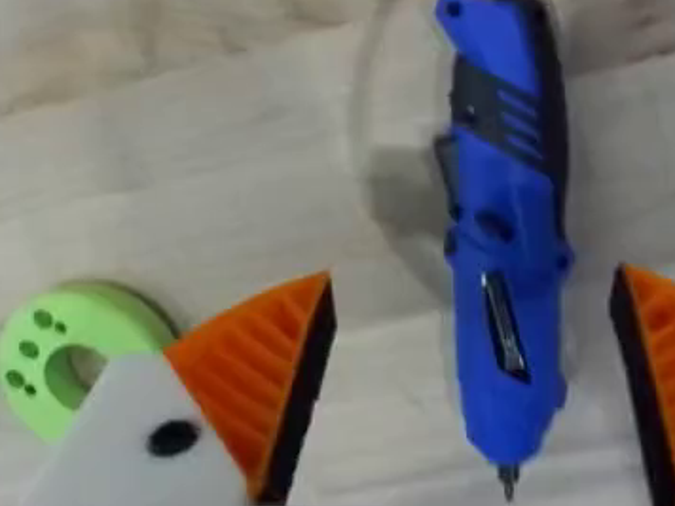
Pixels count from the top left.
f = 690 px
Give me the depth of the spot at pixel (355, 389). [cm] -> 36
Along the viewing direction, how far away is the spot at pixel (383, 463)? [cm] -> 36
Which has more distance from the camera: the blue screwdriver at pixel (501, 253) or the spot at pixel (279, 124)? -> spot at pixel (279, 124)
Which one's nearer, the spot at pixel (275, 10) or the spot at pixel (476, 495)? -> spot at pixel (275, 10)
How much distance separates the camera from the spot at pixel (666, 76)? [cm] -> 28
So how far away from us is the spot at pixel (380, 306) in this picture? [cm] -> 34
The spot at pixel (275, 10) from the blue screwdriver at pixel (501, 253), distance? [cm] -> 14
